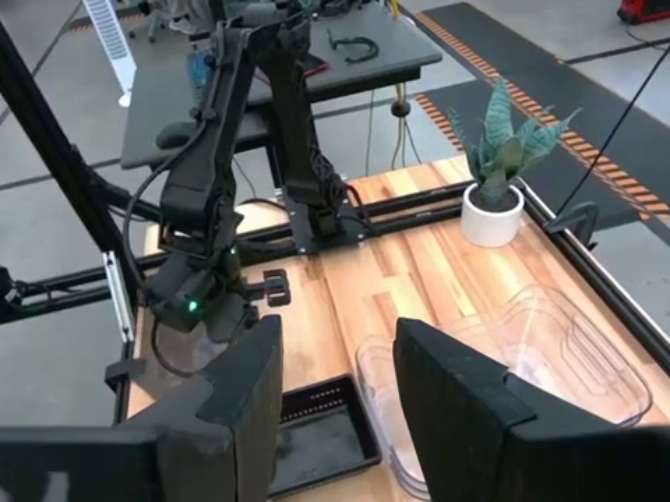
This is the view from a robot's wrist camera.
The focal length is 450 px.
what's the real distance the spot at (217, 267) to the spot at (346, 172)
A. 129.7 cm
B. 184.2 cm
B
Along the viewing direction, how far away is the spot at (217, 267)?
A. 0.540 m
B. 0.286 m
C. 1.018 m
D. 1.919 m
A
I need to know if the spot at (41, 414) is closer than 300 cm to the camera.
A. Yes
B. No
A
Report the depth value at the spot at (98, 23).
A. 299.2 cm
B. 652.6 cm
A
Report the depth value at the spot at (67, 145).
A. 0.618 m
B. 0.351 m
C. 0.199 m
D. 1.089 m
A
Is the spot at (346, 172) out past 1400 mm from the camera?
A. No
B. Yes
B
